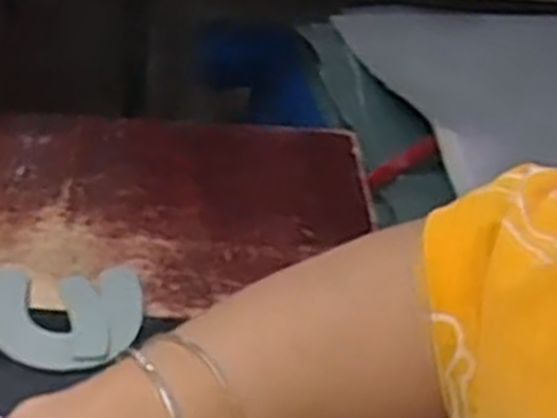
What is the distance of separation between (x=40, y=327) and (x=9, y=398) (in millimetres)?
62

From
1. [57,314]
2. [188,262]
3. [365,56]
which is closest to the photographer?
[57,314]

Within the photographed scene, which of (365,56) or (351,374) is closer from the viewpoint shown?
(351,374)

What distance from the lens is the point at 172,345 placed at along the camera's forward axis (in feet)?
1.09

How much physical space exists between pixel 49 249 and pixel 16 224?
0.04m

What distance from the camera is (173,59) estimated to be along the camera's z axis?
1698 mm

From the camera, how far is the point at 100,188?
683 mm

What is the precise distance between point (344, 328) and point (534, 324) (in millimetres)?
63

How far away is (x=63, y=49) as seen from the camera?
1.66 m

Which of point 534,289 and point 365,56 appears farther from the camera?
point 365,56

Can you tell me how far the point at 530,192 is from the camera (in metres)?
0.34

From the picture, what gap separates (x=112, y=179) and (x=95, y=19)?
39.83 inches

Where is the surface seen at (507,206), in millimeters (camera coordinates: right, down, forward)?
(78, -1, 345)

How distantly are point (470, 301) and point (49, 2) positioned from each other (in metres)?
1.39

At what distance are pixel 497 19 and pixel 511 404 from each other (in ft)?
4.88

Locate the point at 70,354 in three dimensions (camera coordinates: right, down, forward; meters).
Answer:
(-0.114, 0.080, 0.524)

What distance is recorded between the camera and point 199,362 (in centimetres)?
32.6

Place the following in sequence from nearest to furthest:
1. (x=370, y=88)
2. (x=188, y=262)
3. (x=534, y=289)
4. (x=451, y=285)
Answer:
1. (x=534, y=289)
2. (x=451, y=285)
3. (x=188, y=262)
4. (x=370, y=88)

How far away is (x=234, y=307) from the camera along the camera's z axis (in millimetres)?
343

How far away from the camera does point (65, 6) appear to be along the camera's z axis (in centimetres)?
162.1

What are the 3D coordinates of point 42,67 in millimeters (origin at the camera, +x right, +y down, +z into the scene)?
(-410, -246, 1667)

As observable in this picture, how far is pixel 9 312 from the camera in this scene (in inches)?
21.71

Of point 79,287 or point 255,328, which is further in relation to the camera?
point 79,287
